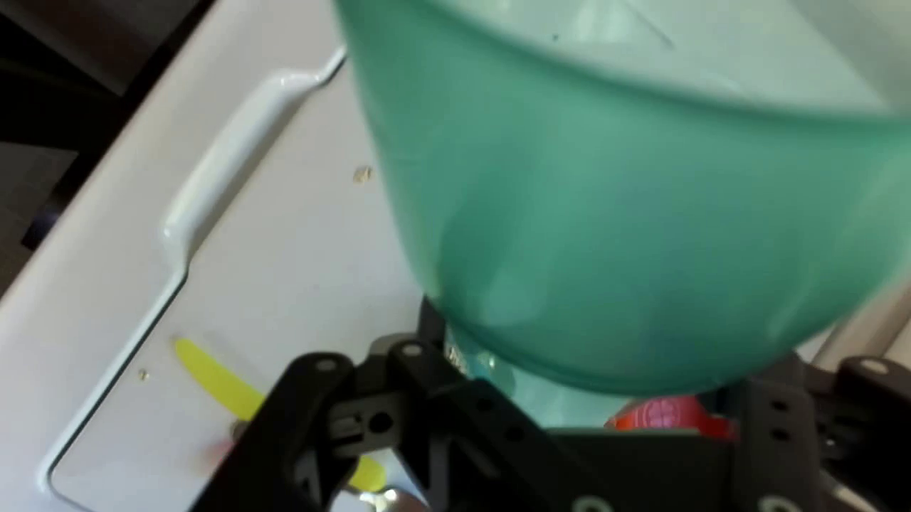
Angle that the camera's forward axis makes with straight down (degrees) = 10
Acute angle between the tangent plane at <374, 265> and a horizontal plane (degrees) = 0
